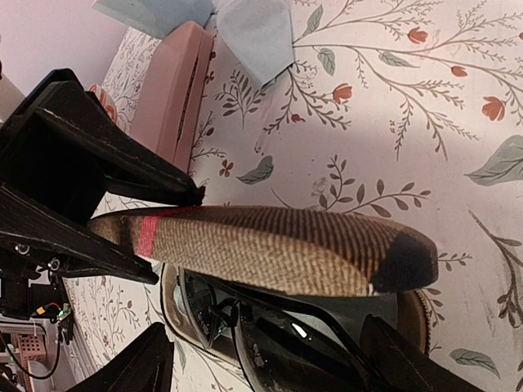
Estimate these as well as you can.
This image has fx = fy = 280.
Operator: Where's the pink case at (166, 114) relative to the claw, left or right?
Robot: Left
Operator: Is the light blue cloth at (255, 28) within a radius of 400 mm around the gripper fingertips? (yes/no)
Robot: Yes
Operator: how much further does the gripper need to advance to be level with the pink case
Robot: 138 mm
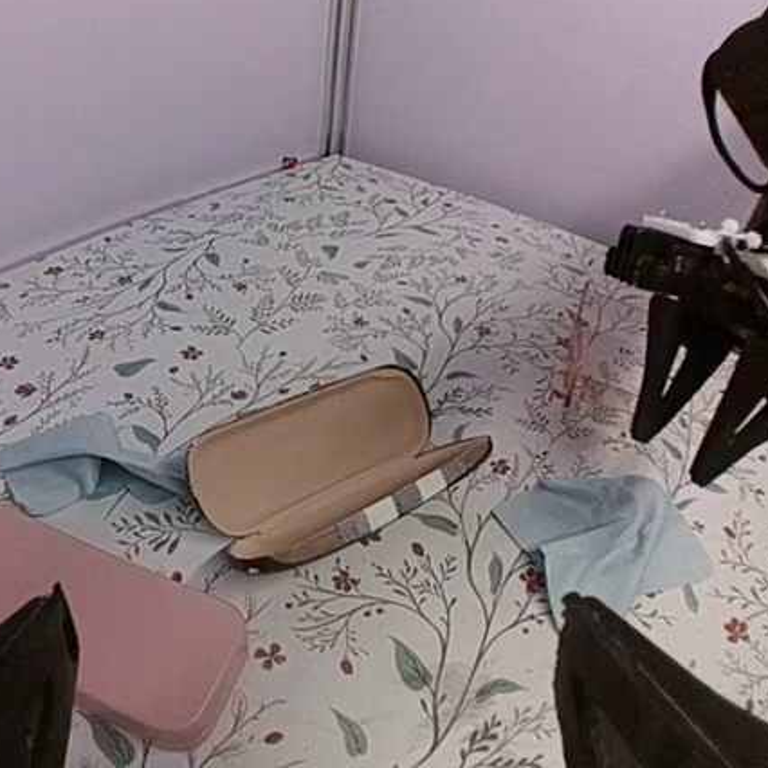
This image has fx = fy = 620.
Operator: Where's the pink oblong case at (163, 642) relative to the claw, left or right?
Robot: Left
Operator: Is the blue cloth at (612, 538) within a radius of 200 mm around the gripper fingertips? (yes/no)
Robot: No
Operator: how much further does the gripper need to advance to be level with the pink oblong case at (163, 642)
Robot: 88 mm
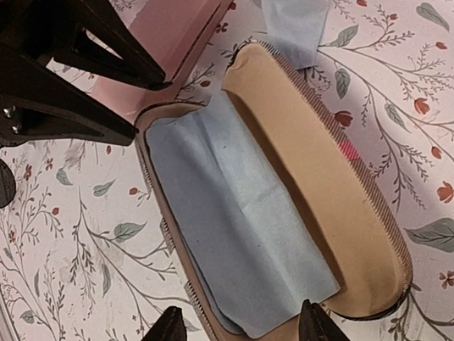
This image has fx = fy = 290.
Operator: Is the pale blue cloth at (255, 252) within a radius of 100 mm around the gripper fingertips? (yes/no)
Robot: Yes
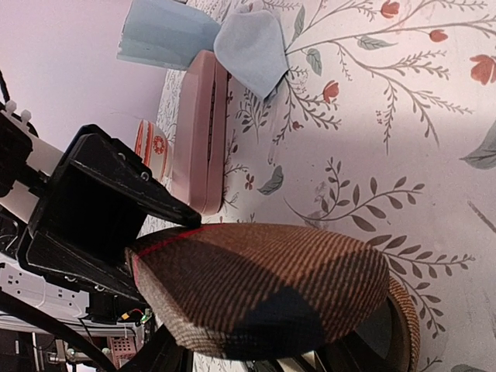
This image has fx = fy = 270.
Operator: Is the blue cloth at (166, 32) within a radius of 600 mm around the gripper fingertips? (yes/no)
Robot: Yes
